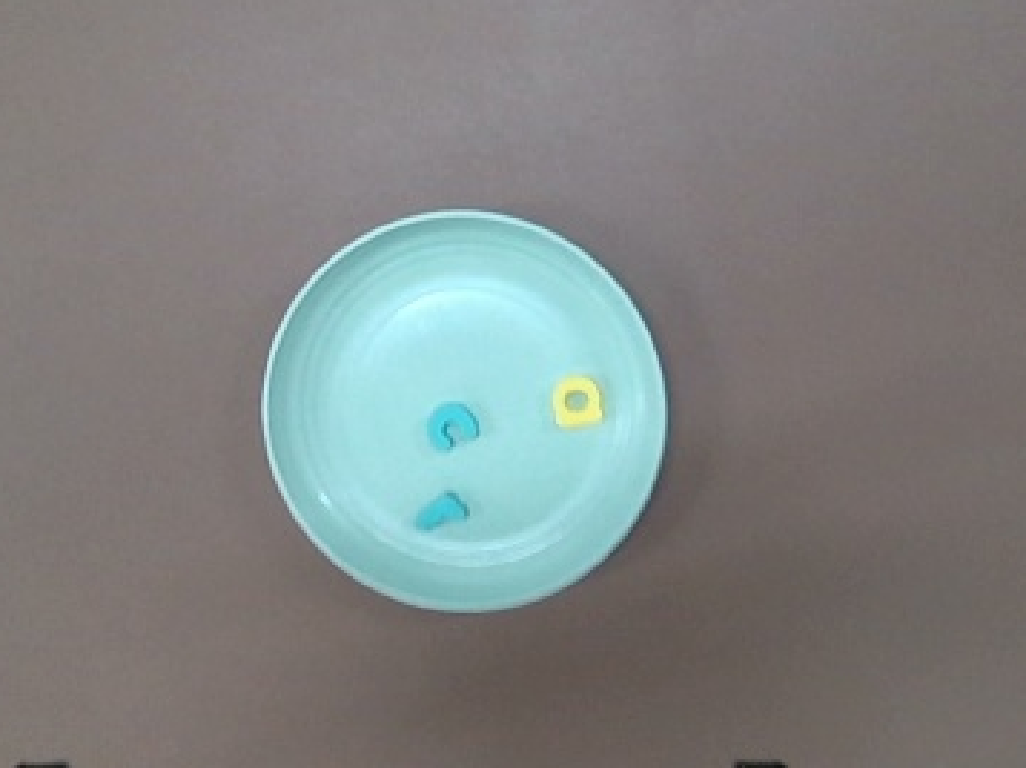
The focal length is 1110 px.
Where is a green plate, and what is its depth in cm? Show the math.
Location: (425, 457)
Edges: (321, 268), (607, 554)
Size in pixels = sqrt((607 - 321)**2 + (554 - 268)**2) = 404 px
Actual size ~ 19.7 cm
Depth = focal length * actual size / size in pixels = 1110 * 19.7 / 404 = 54.1 cm
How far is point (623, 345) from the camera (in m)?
0.541
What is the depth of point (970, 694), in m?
0.563
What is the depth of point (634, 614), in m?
0.572
